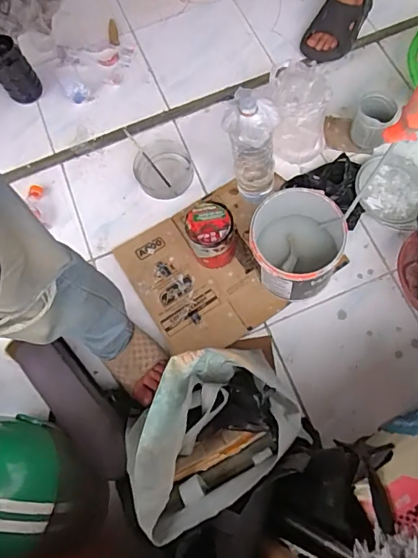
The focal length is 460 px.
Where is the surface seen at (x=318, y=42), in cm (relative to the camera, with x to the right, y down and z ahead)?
(28.8, -62.1, 115.4)

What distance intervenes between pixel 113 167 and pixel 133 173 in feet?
0.201

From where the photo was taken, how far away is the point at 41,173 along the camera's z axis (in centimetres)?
118.1

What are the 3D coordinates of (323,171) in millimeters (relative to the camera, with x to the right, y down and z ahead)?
(270, -254, 1055)

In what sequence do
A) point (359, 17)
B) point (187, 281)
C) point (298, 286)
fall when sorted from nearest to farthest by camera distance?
point (298, 286), point (187, 281), point (359, 17)

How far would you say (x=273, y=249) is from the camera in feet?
3.208

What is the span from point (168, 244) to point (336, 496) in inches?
24.89

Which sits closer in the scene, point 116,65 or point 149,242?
point 149,242

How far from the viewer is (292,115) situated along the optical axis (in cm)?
98.6

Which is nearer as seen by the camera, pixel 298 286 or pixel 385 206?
pixel 298 286

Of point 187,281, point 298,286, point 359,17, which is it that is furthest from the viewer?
point 359,17

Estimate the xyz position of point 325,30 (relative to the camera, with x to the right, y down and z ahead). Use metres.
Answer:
(0.307, -0.657, 1.155)

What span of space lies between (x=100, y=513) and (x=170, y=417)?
0.744 feet

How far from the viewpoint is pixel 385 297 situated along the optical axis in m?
0.995

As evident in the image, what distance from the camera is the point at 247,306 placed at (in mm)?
1006

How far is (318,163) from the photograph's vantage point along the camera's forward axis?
109.7 cm

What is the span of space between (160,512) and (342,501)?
24.0cm

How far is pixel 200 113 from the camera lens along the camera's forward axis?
46.78 inches

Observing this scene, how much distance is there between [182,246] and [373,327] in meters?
0.456

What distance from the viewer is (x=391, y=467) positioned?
603 mm

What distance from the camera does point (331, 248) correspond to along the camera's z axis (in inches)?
37.14

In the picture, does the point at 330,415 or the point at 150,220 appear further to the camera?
the point at 150,220

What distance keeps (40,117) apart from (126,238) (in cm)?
42.0
